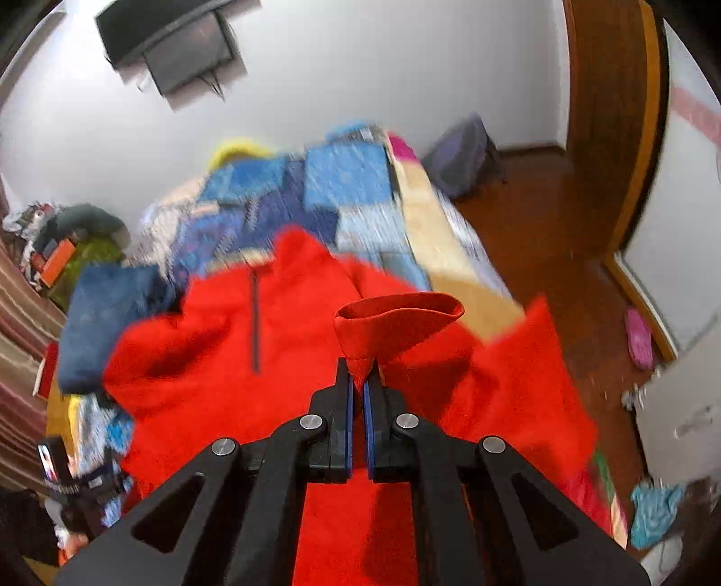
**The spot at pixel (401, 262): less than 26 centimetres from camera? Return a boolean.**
false

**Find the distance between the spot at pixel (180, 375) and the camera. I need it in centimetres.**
31.6 centimetres

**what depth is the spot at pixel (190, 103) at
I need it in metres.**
0.906 metres

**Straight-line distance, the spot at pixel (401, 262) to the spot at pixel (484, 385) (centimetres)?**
23.2 centimetres

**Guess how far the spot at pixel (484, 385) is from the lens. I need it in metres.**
0.192 metres

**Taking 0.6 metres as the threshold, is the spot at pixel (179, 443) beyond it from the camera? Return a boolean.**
false

